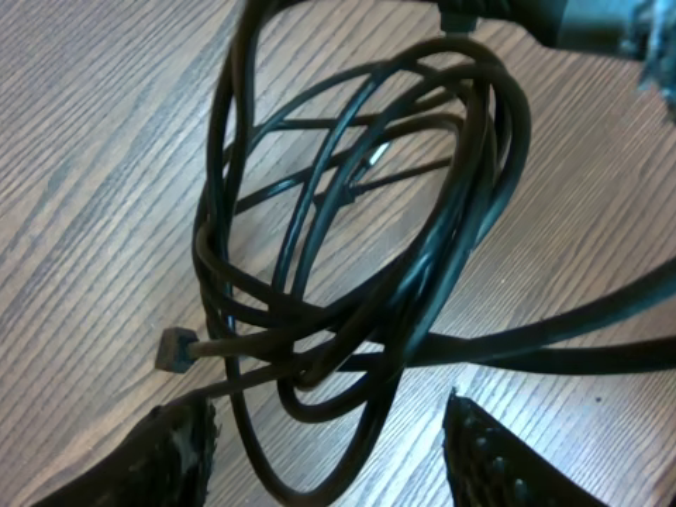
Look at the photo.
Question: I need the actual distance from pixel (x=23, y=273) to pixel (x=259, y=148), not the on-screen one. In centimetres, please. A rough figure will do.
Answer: 16 cm

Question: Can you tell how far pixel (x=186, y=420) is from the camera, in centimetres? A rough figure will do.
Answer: 8 cm

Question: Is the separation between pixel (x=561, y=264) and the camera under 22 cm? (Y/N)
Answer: N

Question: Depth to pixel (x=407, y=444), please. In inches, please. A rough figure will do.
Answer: 12 in

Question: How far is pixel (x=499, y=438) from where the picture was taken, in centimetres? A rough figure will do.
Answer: 7 cm

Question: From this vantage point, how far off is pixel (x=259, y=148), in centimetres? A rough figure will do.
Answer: 29 cm

